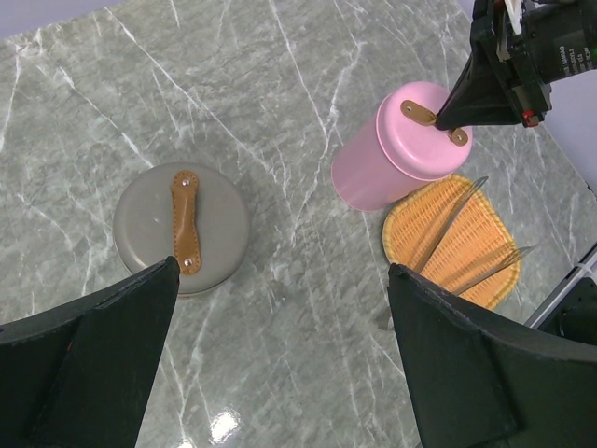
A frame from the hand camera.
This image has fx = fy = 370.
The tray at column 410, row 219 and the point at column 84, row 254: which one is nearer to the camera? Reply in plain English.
The point at column 84, row 254 sits closer.
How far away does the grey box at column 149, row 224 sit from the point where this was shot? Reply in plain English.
The depth is 0.274 m.
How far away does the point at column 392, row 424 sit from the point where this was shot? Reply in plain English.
Approximately 0.463 m.
